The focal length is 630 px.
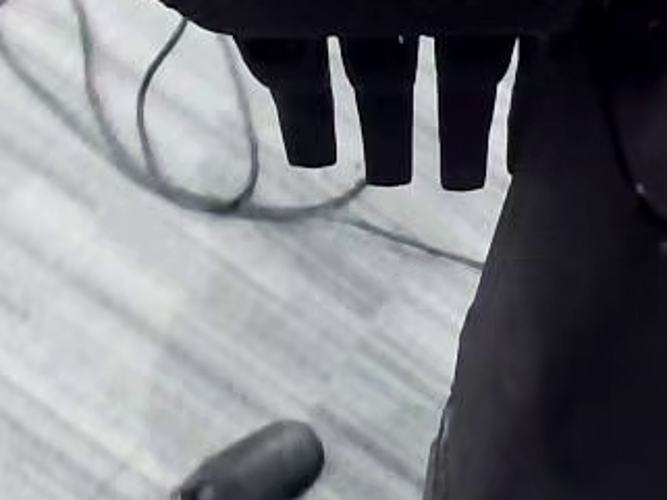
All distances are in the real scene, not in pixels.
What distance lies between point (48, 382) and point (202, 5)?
0.600 m

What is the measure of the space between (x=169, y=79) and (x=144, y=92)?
2.6 cm

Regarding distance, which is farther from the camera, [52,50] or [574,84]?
[52,50]

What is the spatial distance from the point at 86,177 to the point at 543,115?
644 mm

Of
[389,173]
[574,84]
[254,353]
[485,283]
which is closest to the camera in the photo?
[574,84]

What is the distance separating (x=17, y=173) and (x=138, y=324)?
0.592 ft

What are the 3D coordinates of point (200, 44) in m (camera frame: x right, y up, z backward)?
(-0.131, 0.210, -0.690)

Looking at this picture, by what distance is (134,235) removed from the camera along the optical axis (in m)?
0.643

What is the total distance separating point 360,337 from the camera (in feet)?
2.025

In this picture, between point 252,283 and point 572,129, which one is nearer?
point 572,129

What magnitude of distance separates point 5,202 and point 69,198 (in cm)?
5.2

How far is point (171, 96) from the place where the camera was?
676mm

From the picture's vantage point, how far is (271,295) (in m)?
0.627

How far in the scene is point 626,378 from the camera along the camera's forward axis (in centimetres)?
5.7

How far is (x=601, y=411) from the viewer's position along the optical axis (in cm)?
6.0

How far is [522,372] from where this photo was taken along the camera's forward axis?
2.56 inches

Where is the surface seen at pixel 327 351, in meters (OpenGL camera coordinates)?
(-0.004, -0.097, -0.613)

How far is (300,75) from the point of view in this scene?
0.411 feet

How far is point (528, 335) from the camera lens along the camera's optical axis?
6.4 cm

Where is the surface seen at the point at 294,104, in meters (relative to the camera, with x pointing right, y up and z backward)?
(-0.008, 0.031, -0.140)

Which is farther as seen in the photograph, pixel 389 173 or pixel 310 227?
pixel 310 227

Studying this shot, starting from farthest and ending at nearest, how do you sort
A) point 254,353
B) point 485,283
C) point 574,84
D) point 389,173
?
1. point 254,353
2. point 389,173
3. point 485,283
4. point 574,84

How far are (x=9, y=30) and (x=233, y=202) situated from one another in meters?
0.274
